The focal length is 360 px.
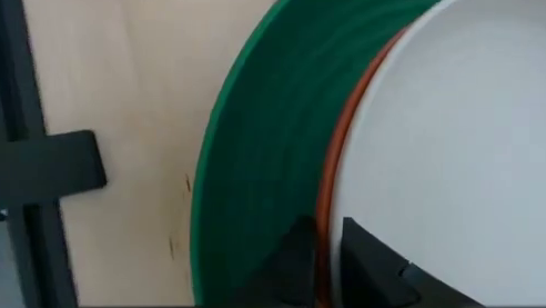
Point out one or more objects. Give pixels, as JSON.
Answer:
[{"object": "cream plate", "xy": [360, 205]}]

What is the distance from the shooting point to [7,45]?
14.8 cm

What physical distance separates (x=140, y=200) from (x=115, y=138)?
0.091 ft

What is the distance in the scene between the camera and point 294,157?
0.162 m

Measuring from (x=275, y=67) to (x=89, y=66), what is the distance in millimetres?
76

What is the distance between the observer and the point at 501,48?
4.96 inches

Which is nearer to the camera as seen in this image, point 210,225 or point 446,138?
point 446,138

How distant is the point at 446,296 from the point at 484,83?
98 mm

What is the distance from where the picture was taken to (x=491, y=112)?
131mm

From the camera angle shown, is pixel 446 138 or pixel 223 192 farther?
pixel 223 192

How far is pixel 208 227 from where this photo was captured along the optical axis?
0.148m

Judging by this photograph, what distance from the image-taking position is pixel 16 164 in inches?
5.62

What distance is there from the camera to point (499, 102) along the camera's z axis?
132 mm

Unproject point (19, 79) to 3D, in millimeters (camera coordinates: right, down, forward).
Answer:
(-99, -29, 148)

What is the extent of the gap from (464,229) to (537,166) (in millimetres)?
43

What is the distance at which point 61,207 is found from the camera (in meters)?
0.148

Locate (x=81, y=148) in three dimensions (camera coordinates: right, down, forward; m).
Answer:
(-0.076, -0.002, 0.149)
